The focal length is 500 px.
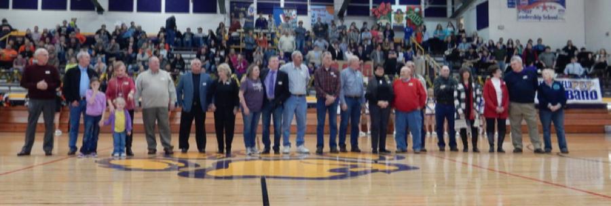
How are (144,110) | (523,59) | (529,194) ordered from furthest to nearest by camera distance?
(523,59), (144,110), (529,194)

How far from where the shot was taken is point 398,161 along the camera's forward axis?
6.38m

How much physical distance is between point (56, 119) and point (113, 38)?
567cm

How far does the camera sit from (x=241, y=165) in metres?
5.83

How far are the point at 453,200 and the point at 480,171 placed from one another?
1900 millimetres

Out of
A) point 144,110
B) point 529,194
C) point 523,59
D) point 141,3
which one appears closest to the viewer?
point 529,194

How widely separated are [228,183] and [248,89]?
10.9 ft

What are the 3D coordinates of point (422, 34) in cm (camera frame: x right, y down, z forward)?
(557, -328, 2355)

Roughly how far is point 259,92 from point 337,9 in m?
19.7

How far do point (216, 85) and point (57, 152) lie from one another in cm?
271

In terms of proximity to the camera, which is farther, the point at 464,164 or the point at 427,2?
the point at 427,2

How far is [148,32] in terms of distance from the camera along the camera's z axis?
25.4 m

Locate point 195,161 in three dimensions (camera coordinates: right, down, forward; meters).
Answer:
(-1.40, 0.75, 6.28)

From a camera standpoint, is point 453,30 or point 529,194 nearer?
point 529,194

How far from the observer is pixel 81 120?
555 inches

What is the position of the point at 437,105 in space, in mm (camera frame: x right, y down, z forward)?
(2172, 39, 8141)

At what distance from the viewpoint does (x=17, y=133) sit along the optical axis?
44.5ft

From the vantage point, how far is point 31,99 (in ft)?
23.3

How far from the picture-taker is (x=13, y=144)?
9352mm

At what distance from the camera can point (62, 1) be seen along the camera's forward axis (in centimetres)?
2538

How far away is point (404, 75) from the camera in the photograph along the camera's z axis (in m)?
7.92

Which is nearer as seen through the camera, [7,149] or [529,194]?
[529,194]

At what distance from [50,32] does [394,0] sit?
16879 millimetres
